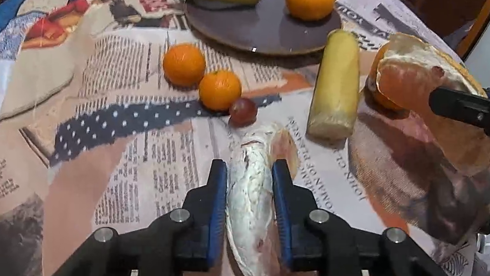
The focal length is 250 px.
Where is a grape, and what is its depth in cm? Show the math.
Pixel: (242, 111)
Opposite edges: (242, 127), (243, 97)
Size in the image = sqrt((243 - 242)**2 + (127 - 97)**2) = 30 px
Real size ~ 2.3 cm
Depth = focal length * real size / size in the image = 250 * 2.3 / 30 = 19.2 cm
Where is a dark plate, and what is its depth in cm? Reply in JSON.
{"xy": [251, 31], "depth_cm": 27.3}
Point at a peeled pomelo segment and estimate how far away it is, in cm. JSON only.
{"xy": [251, 209], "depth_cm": 9.6}
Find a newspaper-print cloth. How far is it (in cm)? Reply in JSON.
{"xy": [119, 93], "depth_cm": 18.8}
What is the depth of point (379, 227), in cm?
14.0
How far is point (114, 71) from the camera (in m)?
0.205
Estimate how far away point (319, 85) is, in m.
0.197
